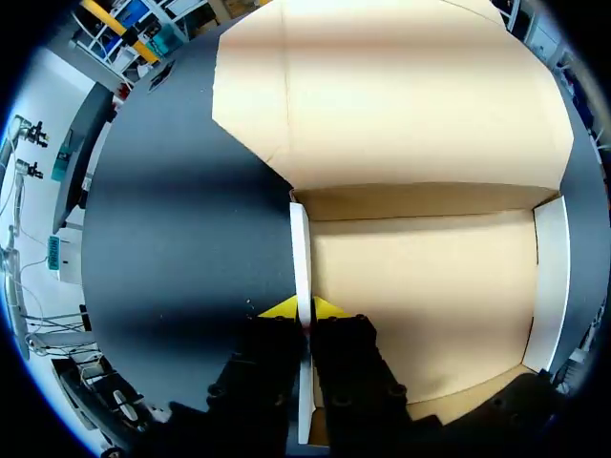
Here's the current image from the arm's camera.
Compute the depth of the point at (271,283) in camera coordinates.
120 mm
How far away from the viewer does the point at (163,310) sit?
136 mm
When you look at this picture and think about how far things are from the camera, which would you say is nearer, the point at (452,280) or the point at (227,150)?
the point at (452,280)
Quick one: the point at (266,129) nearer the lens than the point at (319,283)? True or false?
true
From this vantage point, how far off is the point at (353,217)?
112 mm
